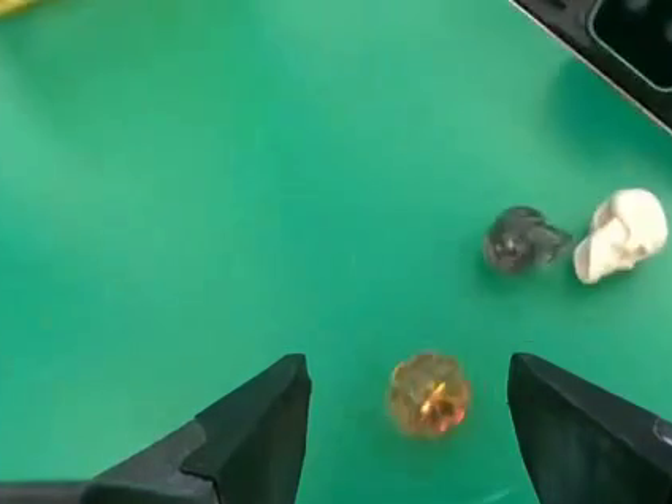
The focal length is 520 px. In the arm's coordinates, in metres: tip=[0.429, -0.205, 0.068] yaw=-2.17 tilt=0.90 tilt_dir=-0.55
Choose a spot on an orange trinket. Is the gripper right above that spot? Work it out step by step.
Orange trinket: pixel (427, 395)
Spot straight below the gripper: (406, 432)
Error right in the picture ≈ 0.006 m
Error up in the picture ≈ 0.009 m
Picture right, in the arm's axes = (cos(yaw), sin(yaw)) = (cos(-2.17), sin(-2.17)) = (-0.564, -0.826)
Picture up, in the arm's axes = (-sin(yaw), cos(yaw)) = (0.826, -0.564)
Move = error right × picture right + error up × picture up = 0.006 × (-0.564, -0.826) + 0.009 × (0.826, -0.564) = (0.004, -0.010) m
Target = tip + move = (0.429, -0.205) + (0.004, -0.010) = (0.433, -0.215) m
Length of the move = √(0.004² + (-0.010)²) = 0.011 m
Lined up (within 0.02 m)? 0.011 < 0.02, so yes
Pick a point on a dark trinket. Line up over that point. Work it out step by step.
Dark trinket: pixel (523, 240)
Spot straight below the gripper: (406, 432)
Error right in the picture ≈ 0.040 m
Error up in the picture ≈ 0.057 m
Picture right, in the arm's axes = (cos(yaw), sin(yaw)) = (cos(-2.17), sin(-2.17)) = (-0.564, -0.826)
Picture up, in the arm's axes = (-sin(yaw), cos(yaw)) = (0.826, -0.564)
Move = error right × picture right + error up × picture up = 0.040 × (-0.564, -0.826) + 0.057 × (0.826, -0.564) = (0.025, -0.065) m
Target = tip + move = (0.429, -0.205) + (0.025, -0.065) = (0.454, -0.270) m
Length of the move = √(0.025² + (-0.065)²) = 0.070 m
Lined up to begin with (within 0.02 m)? 0.070 ≥ 0.02, so no
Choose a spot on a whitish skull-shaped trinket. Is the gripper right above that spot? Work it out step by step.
Whitish skull-shaped trinket: pixel (623, 235)
Spot straight below the gripper: (406, 432)
Error right in the picture ≈ 0.070 m
Error up in the picture ≈ 0.056 m
Picture right, in the arm's axes = (cos(yaw), sin(yaw)) = (cos(-2.17), sin(-2.17)) = (-0.564, -0.826)
Picture up, in the arm's axes = (-sin(yaw), cos(yaw)) = (0.826, -0.564)
Move = error right × picture right + error up × picture up = 0.070 × (-0.564, -0.826) + 0.056 × (0.826, -0.564) = (0.007, -0.089) m
Target = tip + move = (0.429, -0.205) + (0.007, -0.089) = (0.436, -0.294) m
Length of the move = √(0.007² + (-0.089)²) = 0.089 m
Lined up (within 0.02 m)? 0.089 ≥ 0.02, so no
